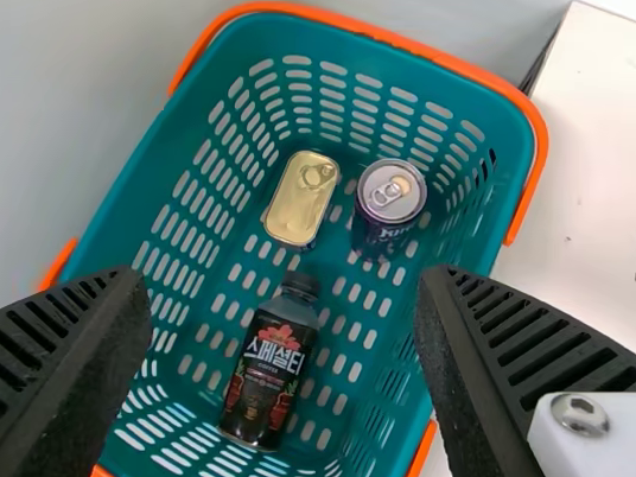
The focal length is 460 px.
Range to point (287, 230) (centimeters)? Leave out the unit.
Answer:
46.9
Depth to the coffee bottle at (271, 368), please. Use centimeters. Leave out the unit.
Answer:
41.7
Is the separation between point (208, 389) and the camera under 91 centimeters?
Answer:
yep
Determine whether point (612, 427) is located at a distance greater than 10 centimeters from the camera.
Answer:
nope
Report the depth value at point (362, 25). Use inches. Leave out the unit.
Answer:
15.0
